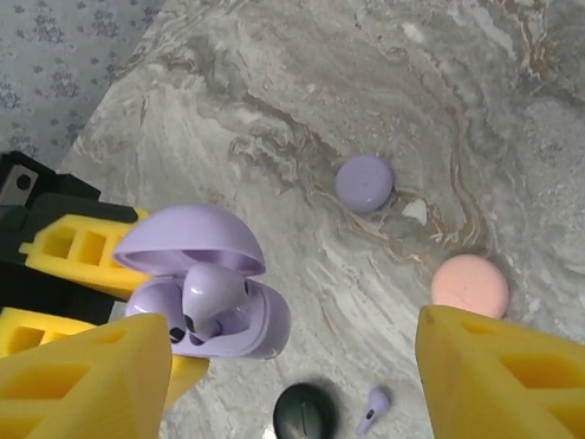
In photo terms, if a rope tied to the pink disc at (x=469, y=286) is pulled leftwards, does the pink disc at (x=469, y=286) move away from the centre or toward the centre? toward the centre
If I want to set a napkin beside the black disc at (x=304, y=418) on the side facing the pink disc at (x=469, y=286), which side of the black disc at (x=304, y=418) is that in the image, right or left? right
